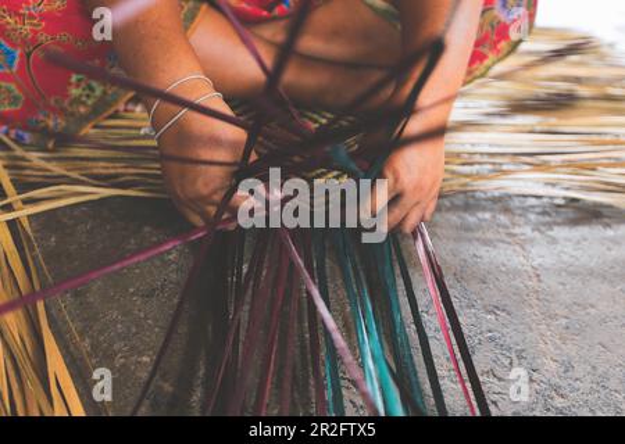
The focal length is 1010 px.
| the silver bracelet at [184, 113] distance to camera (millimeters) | 773 |
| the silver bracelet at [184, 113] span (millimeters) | 60 |
